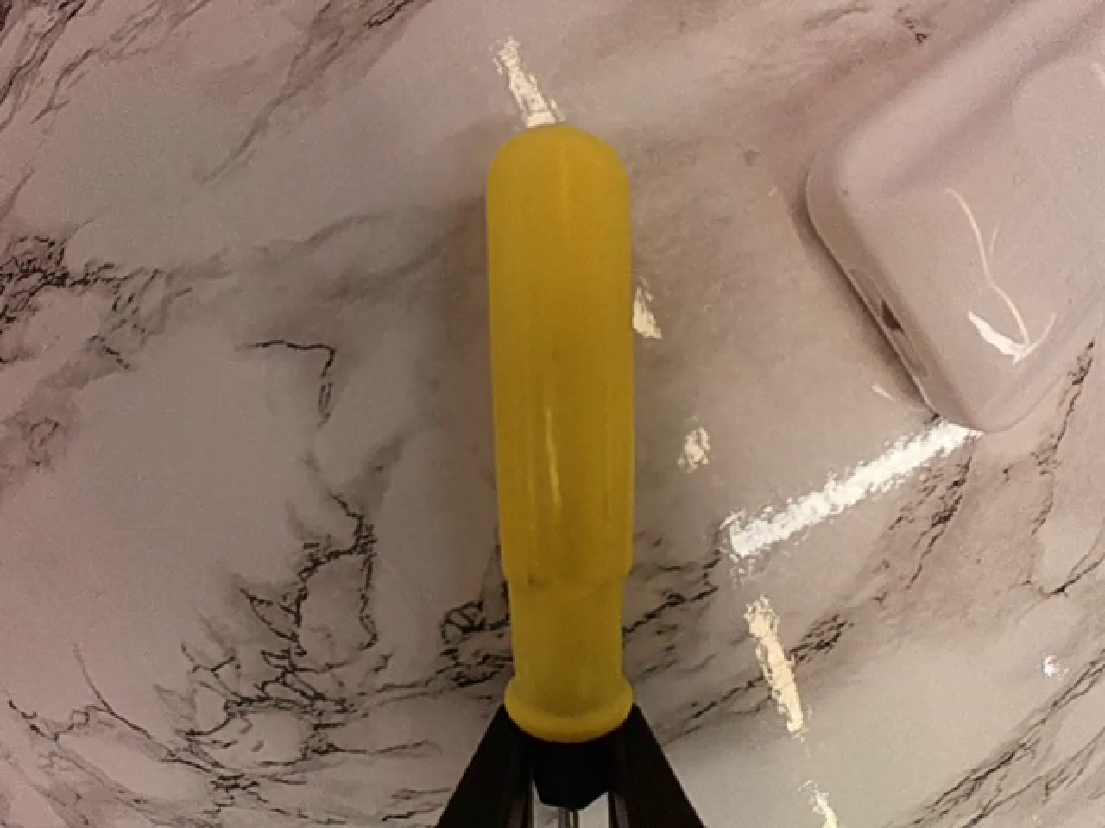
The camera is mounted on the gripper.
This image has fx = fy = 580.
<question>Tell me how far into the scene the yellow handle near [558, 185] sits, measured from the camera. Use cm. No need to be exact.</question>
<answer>The camera is separated from the yellow handle near [558, 185] by 6 cm.</answer>
